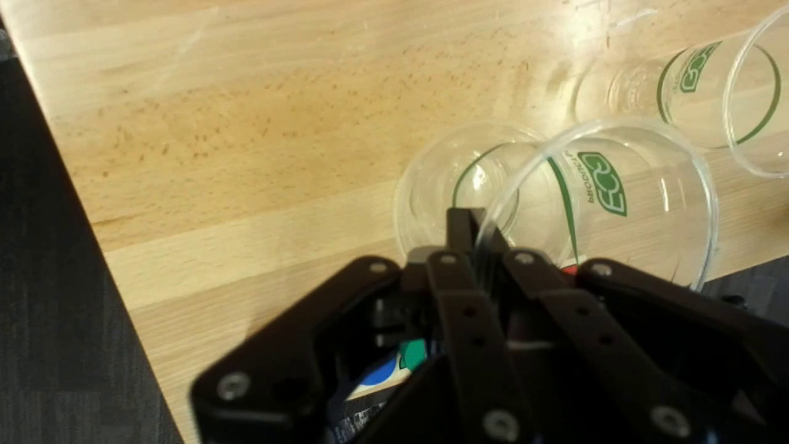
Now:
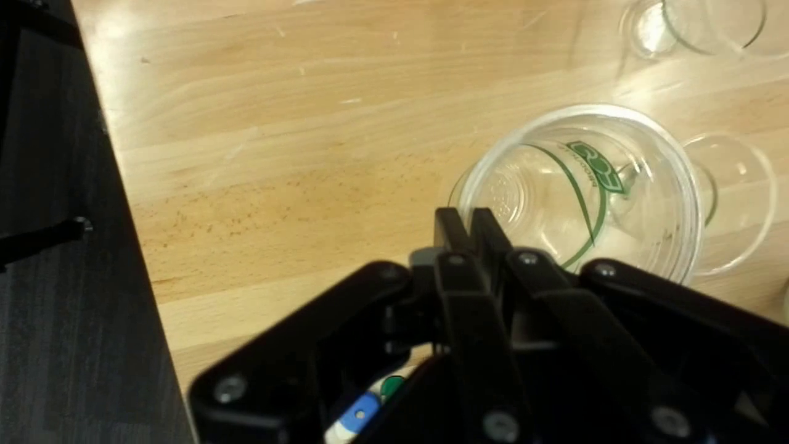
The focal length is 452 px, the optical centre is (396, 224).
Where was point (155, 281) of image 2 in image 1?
[97, 222]
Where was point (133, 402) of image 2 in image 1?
[75, 369]
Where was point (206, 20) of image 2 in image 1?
out of view
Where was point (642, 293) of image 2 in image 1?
on the gripper
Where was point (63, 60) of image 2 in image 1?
out of view
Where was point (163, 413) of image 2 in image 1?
[112, 376]
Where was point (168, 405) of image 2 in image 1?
[118, 367]
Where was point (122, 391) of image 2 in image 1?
[61, 358]
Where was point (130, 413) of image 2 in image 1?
[73, 380]
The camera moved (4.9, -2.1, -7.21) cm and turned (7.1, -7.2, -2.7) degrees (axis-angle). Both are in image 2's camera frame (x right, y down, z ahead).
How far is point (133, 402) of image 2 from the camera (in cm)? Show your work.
Match in image 1: (75, 369)
Lens distortion: small
Without the rotation = (75, 369) rotated by (-7.1, 7.2, 2.7) degrees = (135, 406)
Shift in y = 406 − 402 = 4 px, too small to triangulate
Depth ≈ 132.8 cm
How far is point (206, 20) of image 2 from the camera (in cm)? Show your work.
Match in image 1: out of view, so can't triangulate
Depth ≈ 36.5 cm
